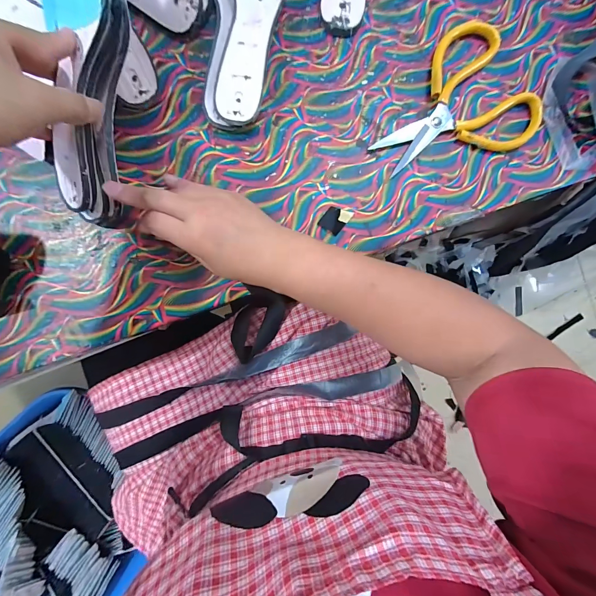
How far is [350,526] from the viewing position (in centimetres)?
18.3

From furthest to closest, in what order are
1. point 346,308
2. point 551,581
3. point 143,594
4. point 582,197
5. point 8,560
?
1. point 8,560
2. point 582,197
3. point 346,308
4. point 143,594
5. point 551,581

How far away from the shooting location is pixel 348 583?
0.143 meters

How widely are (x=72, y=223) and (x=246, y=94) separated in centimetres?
21.3

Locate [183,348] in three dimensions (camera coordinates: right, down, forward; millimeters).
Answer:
(-161, 71, 428)

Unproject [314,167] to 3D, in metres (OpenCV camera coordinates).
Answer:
(0.017, -0.139, 0.323)

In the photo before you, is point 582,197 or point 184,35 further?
point 582,197

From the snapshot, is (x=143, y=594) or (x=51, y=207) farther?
(x=51, y=207)

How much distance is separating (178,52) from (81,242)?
21.7 centimetres

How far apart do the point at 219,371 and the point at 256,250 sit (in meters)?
0.207

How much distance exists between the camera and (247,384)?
0.423 meters

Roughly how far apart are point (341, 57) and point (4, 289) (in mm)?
416

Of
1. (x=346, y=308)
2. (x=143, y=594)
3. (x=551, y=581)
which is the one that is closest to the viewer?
(x=551, y=581)

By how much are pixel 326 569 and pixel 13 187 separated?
0.408 m

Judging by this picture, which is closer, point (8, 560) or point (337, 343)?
point (337, 343)

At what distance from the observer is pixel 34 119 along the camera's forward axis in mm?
199

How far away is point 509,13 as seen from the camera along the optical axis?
1.120 feet

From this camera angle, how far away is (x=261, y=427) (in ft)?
1.150

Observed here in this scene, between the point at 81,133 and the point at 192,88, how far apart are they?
0.125 m

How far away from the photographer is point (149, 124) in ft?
1.018

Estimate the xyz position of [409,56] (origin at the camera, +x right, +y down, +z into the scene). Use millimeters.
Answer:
(122, -263, 332)

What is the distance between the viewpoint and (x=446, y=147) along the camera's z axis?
13.18 inches

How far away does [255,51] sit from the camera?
293 mm
